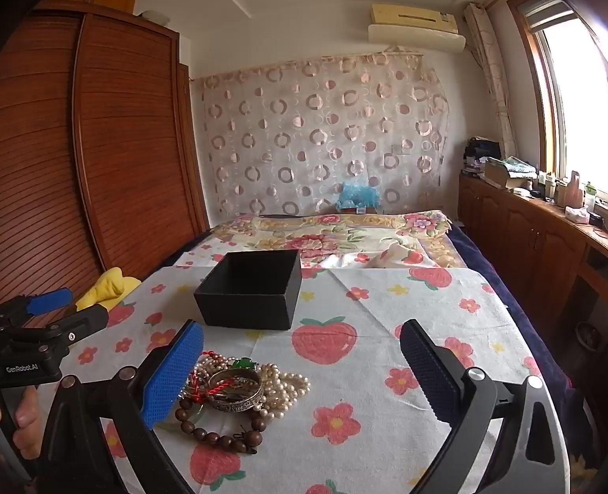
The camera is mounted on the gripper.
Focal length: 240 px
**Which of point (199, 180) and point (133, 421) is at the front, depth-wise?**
point (133, 421)

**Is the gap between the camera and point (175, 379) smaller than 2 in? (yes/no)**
no

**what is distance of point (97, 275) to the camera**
about 27.9 in

